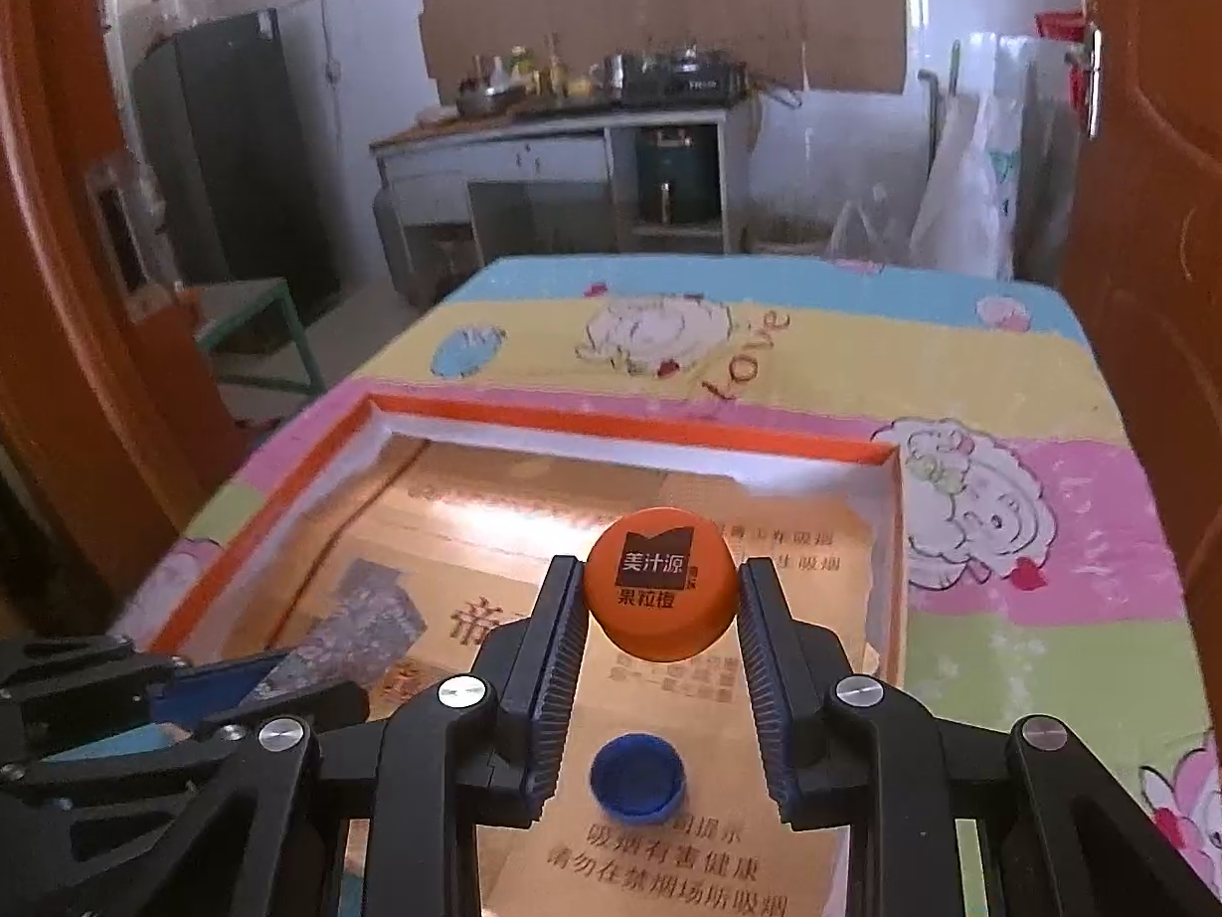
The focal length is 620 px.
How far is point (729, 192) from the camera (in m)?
1.647
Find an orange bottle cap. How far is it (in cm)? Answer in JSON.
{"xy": [658, 576], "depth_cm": 11.2}
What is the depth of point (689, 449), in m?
0.293
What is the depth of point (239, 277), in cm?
211.6
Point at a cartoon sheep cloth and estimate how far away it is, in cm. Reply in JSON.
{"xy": [978, 517], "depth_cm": 26.4}
